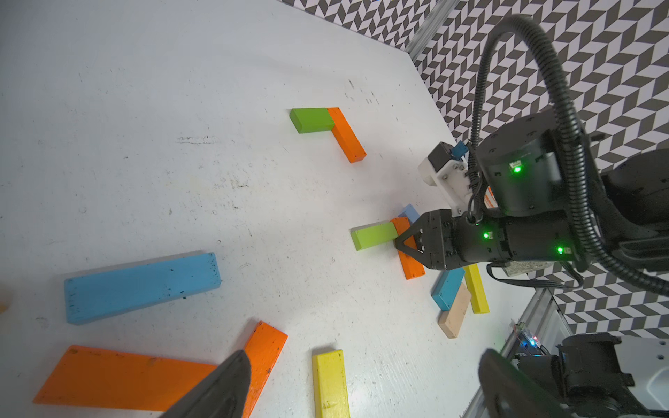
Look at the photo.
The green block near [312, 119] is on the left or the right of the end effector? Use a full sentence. To center on the green block near [312, 119], the arm must translate left.
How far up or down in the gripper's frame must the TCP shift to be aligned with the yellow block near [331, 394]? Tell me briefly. Move 0.144 meters down.
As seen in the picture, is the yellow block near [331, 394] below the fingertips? Yes.
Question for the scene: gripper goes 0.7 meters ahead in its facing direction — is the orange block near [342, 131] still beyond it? No.
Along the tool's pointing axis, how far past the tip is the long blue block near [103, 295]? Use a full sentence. Looking down the gripper's axis, the fingertips are behind the long blue block near [103, 295] by 0.063 meters.
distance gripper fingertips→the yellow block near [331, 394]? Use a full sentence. The distance from the fingertips to the yellow block near [331, 394] is 0.160 meters.
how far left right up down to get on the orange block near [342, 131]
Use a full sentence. In the plane normal to the approach direction, the tool must move to align with the orange block near [342, 131] by 0.018 meters to the left and 0.041 meters up.
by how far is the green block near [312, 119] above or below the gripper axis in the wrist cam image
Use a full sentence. The up/down move of the end effector in its own frame that lines it up with the green block near [312, 119] is 0.060 meters up.
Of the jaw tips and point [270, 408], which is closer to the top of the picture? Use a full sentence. The jaw tips are nearer the top of the picture than point [270, 408].
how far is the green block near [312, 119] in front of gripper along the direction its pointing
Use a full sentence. Measured along the approach axis, the fingertips are short of the green block near [312, 119] by 0.312 meters.
